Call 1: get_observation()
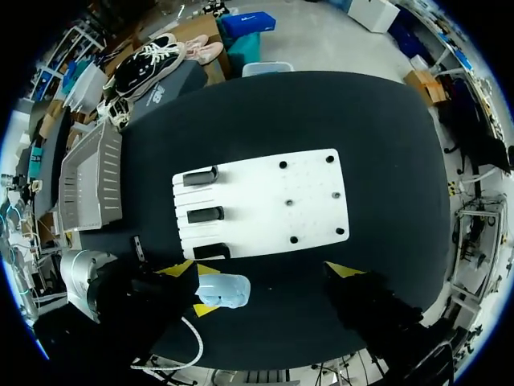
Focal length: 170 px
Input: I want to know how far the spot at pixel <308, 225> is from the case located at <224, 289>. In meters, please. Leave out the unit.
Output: 0.182
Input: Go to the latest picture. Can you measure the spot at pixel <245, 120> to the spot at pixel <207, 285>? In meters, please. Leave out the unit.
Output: 0.269
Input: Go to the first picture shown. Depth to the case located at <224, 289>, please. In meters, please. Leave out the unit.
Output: 0.123
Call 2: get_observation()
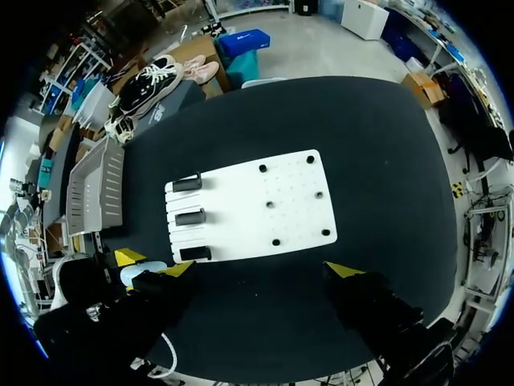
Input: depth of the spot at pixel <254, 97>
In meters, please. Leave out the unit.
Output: 0.309
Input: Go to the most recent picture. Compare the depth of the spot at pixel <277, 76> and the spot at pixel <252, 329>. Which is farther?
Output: spot at pixel <277, 76>
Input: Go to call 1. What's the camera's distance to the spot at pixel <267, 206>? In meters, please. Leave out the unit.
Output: 0.271
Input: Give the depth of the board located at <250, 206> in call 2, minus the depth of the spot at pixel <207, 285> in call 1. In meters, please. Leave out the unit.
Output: 0.152
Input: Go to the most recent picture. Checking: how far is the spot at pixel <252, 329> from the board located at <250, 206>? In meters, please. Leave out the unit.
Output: 0.238
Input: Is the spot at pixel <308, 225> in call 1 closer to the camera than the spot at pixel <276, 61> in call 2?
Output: yes
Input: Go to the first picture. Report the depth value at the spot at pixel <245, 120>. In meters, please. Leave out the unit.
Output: 0.281
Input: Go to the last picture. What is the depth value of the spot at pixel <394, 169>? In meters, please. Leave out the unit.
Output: 0.253
